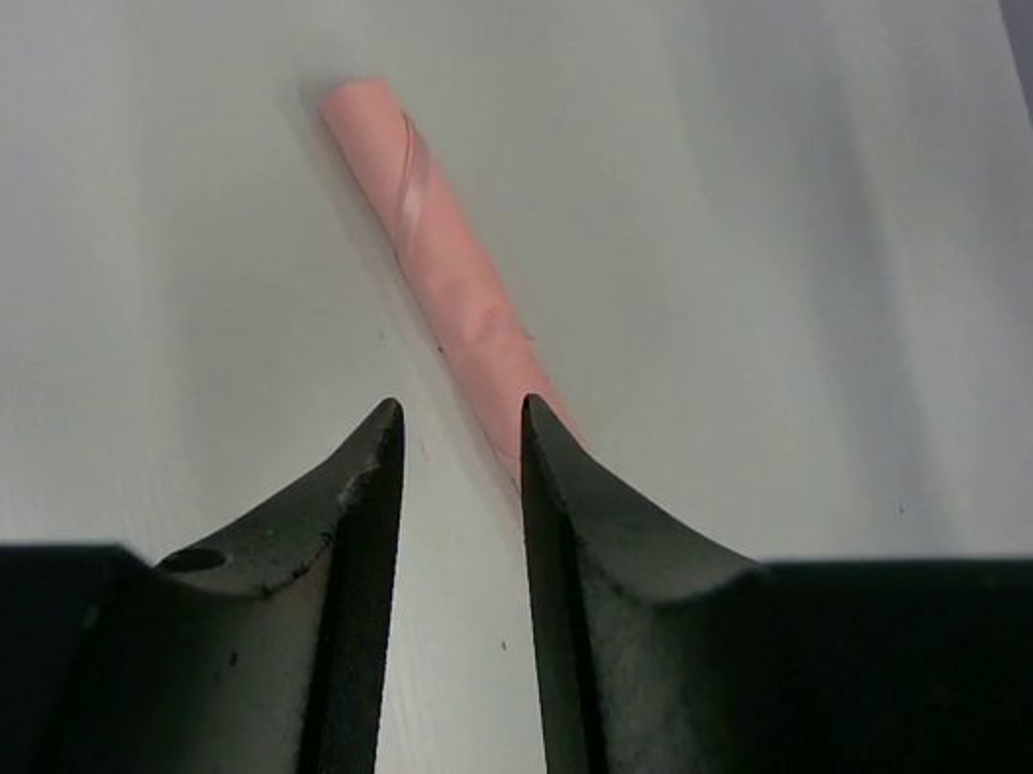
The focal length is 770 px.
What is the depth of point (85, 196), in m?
0.302
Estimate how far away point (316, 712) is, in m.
0.062
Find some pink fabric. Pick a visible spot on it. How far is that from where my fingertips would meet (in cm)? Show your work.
Where the fingertips would meet: at (455, 405), depth ≈ 14.9 cm
Pink fabric: at (449, 271), depth ≈ 33.9 cm
Forward = object depth − fingertip depth = 33.9 − 14.9 = 19.0 cm
Right of the fingertips ≈ -0.4 cm
Down from the fingertips ≈ -3.5 cm
Total distance = √(forward² + right² + down²) = √(19.0² + (-0.4)² + (-3.5)²) = 19.3 cm
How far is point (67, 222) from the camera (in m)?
0.298
